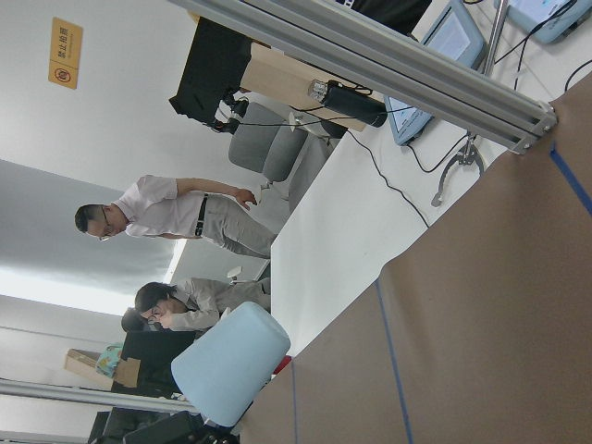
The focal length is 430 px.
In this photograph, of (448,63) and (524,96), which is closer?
(448,63)

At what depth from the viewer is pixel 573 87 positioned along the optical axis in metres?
0.535

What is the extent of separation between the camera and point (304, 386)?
100.9cm

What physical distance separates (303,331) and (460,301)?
76.9 cm

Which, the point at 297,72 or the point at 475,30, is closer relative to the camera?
the point at 475,30

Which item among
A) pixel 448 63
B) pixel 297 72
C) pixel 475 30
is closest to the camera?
pixel 448 63

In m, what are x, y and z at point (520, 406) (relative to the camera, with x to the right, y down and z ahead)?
(0.261, 0.218, 0.499)

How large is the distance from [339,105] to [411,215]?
384 millimetres

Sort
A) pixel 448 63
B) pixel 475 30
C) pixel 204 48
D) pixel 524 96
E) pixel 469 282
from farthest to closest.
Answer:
pixel 204 48
pixel 475 30
pixel 469 282
pixel 524 96
pixel 448 63

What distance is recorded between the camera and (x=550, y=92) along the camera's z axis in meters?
0.698

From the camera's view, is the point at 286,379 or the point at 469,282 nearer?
the point at 469,282

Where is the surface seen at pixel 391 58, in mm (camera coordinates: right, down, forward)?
(104, -178, 470)

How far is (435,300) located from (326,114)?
727mm

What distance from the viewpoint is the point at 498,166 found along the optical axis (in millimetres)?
619

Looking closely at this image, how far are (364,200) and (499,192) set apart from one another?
585 millimetres

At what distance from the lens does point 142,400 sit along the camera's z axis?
1.221m

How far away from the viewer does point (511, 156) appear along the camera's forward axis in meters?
0.599

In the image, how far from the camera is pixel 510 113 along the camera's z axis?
0.532 m

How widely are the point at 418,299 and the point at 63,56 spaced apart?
98.07 inches

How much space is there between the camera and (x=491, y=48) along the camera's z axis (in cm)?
79.7

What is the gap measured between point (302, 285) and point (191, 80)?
72.2cm

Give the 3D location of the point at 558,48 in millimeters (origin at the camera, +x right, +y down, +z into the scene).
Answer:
(433, -285, 705)

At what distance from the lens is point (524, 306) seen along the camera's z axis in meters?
0.527
